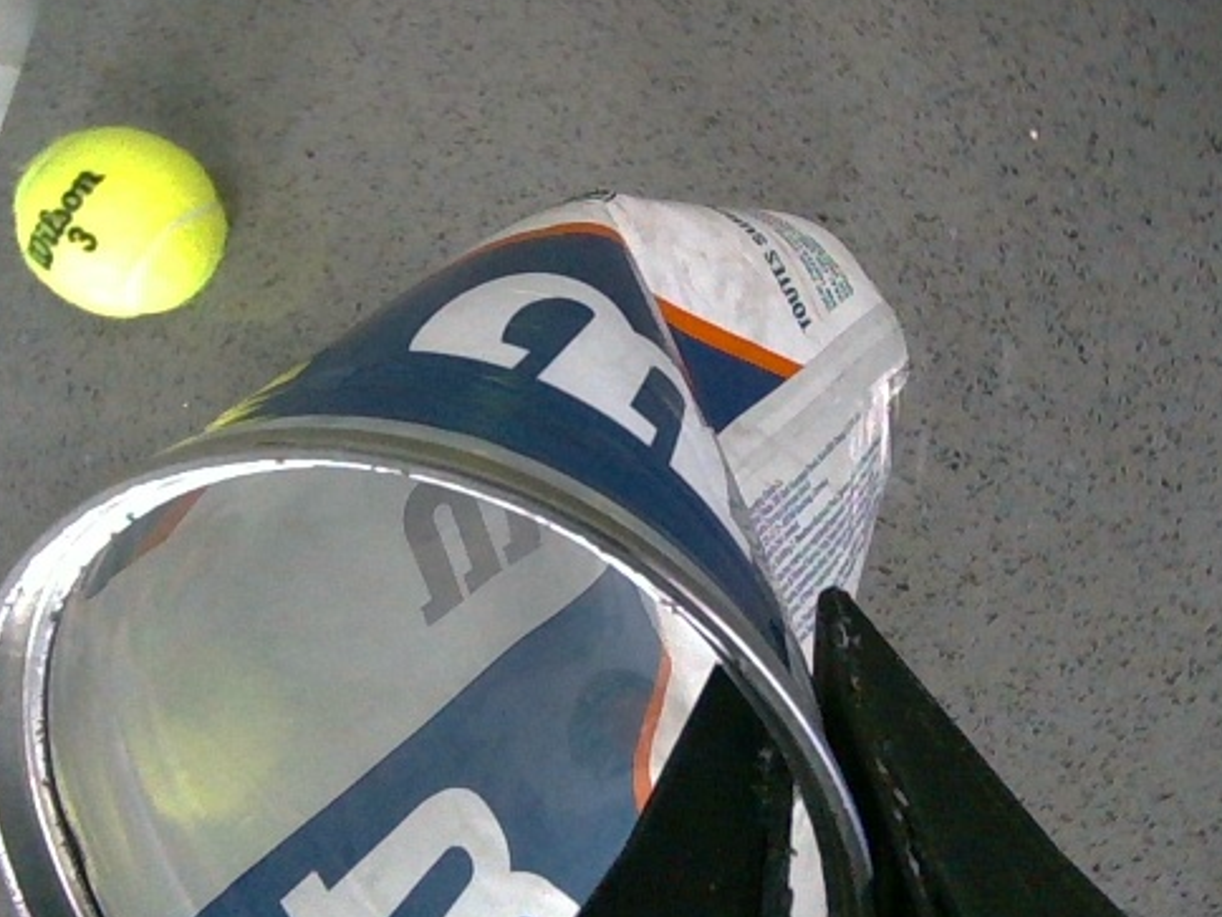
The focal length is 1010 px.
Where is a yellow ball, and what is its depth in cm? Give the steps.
Location: (122, 221)
Opposite edges: (121, 127), (121, 317)
Apparent size = 317 − 127 = 190 px
Physical size ≈ 6.8 cm
Depth = focal length × physical size ÷ apparent size = 1010 × 6.8 ÷ 190 = 36.1 cm
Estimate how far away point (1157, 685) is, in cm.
31.6
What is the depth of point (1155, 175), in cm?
31.3
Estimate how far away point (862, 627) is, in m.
0.09
